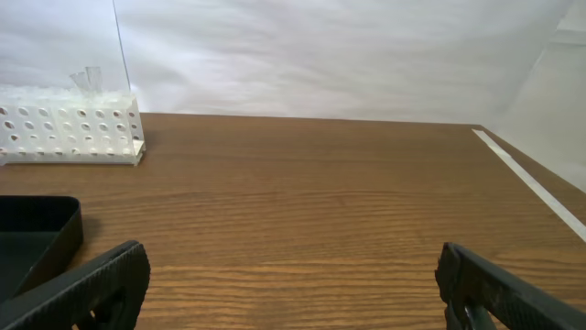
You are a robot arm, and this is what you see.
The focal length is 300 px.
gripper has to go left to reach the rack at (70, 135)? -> yes
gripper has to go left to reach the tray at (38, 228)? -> yes
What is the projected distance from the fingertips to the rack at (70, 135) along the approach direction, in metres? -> 0.300 m more.
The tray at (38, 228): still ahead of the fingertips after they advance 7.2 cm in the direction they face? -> yes
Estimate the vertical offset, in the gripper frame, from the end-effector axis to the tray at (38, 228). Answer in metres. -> It's 0.129 m down.
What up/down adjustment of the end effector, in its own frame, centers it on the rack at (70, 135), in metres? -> Move the gripper 0.079 m down.
